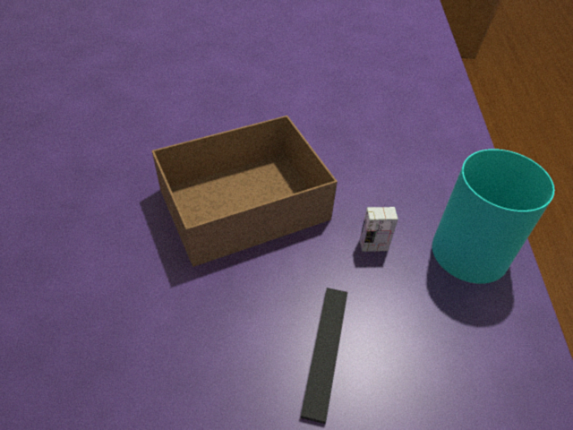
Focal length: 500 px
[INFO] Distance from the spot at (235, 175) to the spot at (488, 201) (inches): 12
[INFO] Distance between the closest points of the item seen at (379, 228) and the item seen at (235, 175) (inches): 2
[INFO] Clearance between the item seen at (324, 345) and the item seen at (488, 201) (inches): 5
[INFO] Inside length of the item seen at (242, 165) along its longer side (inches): 7
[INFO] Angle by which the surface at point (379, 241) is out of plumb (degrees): 0
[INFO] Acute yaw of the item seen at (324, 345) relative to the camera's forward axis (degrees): 10
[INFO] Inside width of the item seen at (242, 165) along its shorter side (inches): 5
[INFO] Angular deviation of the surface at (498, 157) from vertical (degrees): 0
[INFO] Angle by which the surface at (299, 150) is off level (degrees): 90
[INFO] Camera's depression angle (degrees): 48
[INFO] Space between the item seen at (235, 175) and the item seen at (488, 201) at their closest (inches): 5
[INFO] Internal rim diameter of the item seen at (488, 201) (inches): 3
